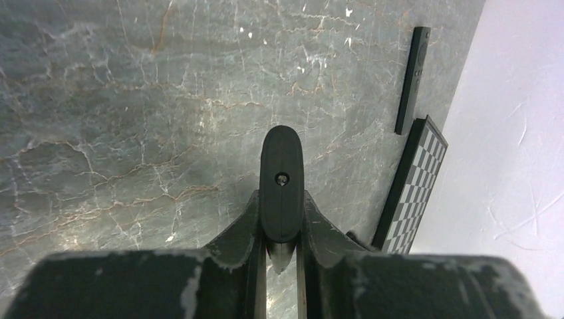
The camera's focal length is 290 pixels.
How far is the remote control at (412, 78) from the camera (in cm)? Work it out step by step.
Actual span ≈ 14.7 cm
Opposite edges: (401, 134), (423, 26)
Apparent span = √((423 - 401)² + (134 - 26)²) = 110 px
Depth = focal length · actual span / apparent span = 290 · 14.7 / 110 = 38.8 cm
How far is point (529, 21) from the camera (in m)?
0.669
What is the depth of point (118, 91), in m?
0.127
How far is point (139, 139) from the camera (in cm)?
14.1
